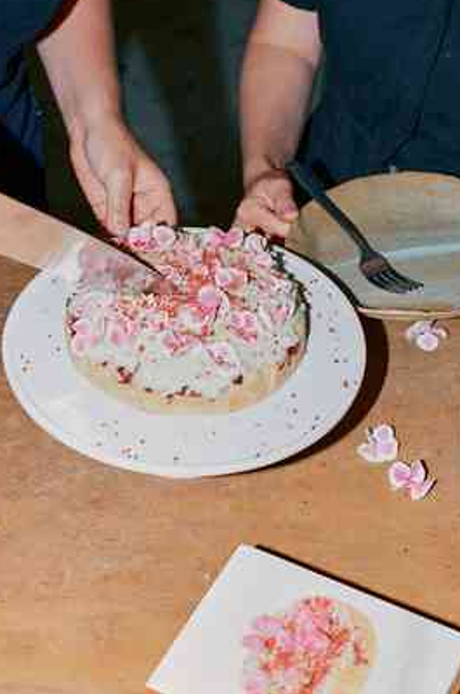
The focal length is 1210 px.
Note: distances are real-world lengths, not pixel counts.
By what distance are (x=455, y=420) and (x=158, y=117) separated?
2316 mm

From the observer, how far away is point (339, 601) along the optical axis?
963 millimetres

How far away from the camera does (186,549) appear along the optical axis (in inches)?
42.7

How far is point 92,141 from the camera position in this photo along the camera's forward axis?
4.95 feet

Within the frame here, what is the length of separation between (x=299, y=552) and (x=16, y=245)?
1.33 ft

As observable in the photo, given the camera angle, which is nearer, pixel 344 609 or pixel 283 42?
pixel 344 609

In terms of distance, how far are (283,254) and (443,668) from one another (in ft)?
1.68

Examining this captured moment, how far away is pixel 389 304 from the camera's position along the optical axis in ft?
4.21

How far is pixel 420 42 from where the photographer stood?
155cm

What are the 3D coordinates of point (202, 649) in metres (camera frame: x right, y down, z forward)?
(-0.02, 0.23, 0.92)

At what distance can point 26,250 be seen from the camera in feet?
3.90

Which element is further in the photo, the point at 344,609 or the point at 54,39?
the point at 54,39

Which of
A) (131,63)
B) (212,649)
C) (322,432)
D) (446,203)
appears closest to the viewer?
(212,649)

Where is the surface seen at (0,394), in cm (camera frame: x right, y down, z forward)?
(-23, 5, 122)

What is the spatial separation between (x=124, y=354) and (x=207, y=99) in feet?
8.02

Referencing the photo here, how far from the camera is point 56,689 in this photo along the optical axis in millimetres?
973

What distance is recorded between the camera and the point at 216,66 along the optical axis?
11.7 feet

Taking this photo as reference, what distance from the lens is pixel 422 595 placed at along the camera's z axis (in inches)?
41.3

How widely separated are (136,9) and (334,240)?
105 inches

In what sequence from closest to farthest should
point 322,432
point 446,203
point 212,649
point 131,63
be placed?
point 212,649, point 322,432, point 446,203, point 131,63

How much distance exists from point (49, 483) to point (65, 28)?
2.41 feet

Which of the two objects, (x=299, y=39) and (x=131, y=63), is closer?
(x=299, y=39)

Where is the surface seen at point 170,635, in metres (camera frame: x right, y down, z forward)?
(-0.05, 0.24, 1.01)
